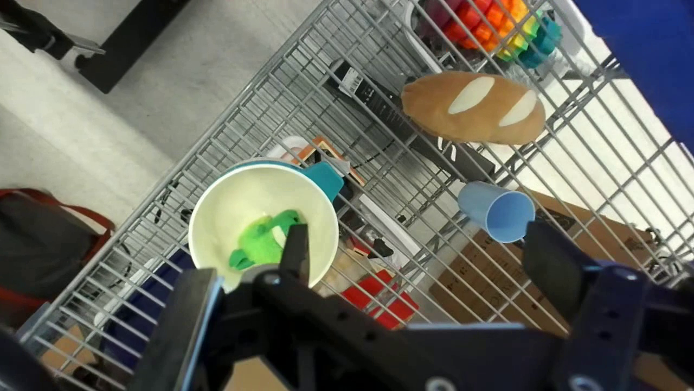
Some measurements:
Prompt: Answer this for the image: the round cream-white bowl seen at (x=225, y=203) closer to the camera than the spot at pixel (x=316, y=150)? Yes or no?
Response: yes

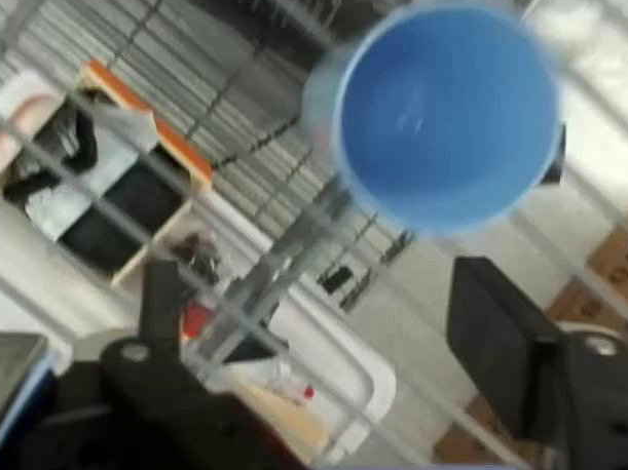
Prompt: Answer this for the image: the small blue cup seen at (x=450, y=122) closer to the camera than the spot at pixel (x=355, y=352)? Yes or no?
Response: yes

